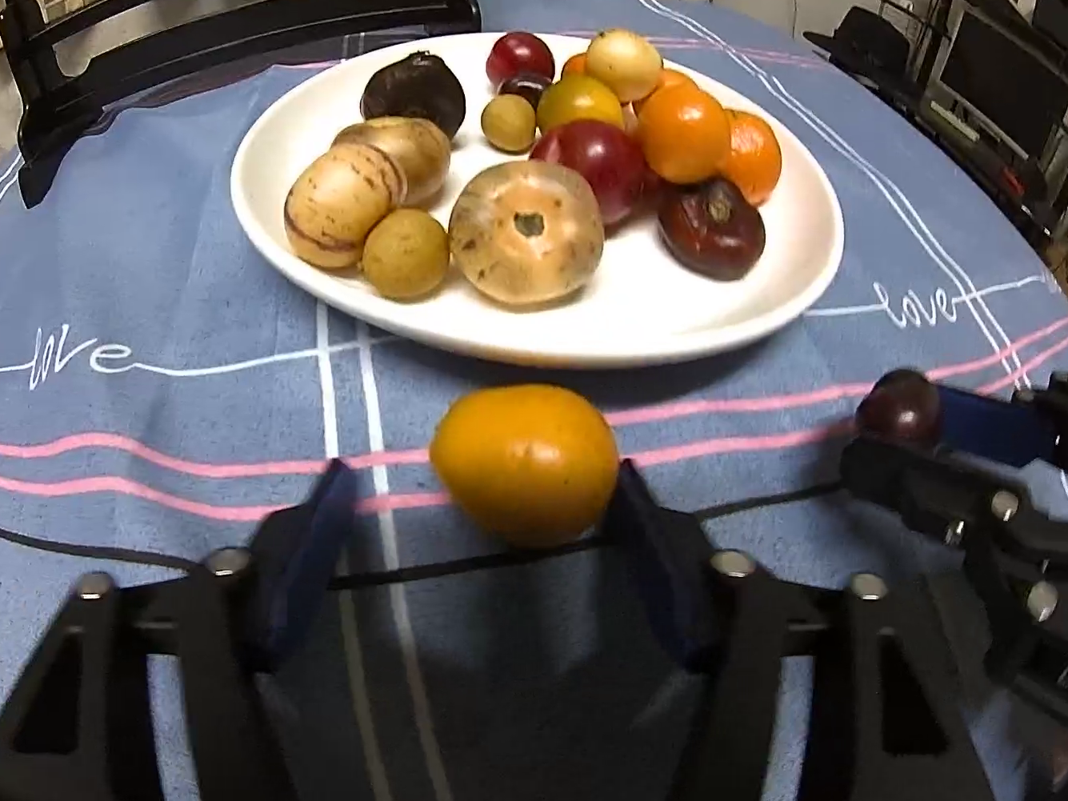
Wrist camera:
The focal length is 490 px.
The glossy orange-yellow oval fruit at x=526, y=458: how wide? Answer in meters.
0.040 meters, roughly.
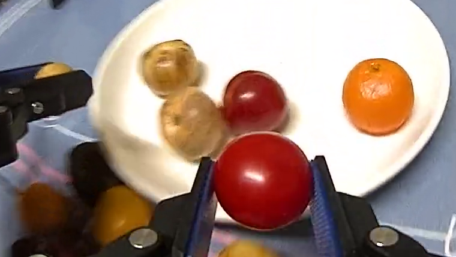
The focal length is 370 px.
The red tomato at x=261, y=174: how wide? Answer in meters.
0.029 meters, roughly.
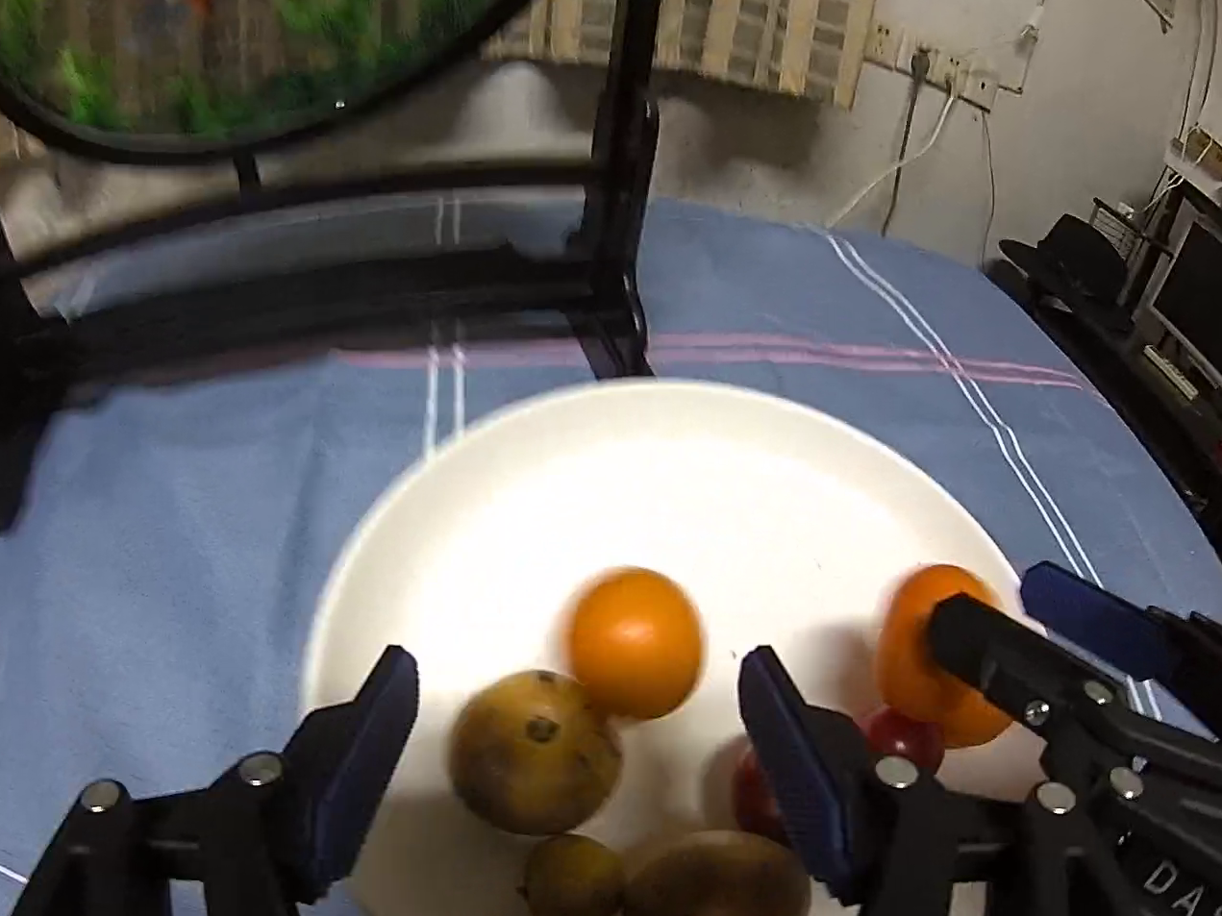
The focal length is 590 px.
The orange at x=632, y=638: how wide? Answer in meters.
0.033 meters, roughly.
